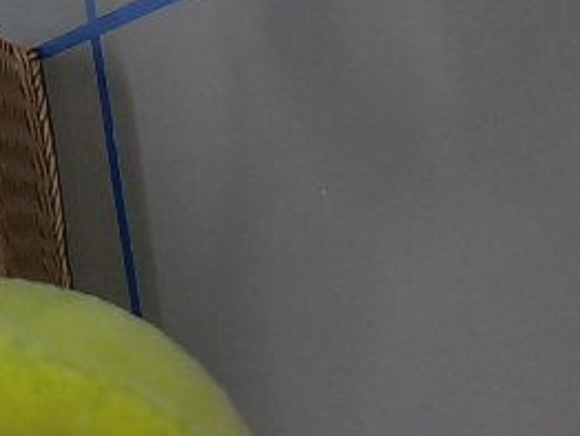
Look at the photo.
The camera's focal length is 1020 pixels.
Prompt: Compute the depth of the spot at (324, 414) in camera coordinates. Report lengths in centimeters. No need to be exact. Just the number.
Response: 48

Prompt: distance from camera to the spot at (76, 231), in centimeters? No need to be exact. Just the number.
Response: 63

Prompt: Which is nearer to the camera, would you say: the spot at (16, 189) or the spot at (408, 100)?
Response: spot at (408, 100)

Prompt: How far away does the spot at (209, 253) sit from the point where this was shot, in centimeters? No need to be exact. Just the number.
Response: 53

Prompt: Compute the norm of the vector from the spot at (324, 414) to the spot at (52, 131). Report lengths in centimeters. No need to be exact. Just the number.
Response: 26

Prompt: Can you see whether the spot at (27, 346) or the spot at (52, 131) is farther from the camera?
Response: spot at (52, 131)

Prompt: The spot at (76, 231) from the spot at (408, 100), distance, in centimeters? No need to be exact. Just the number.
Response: 28

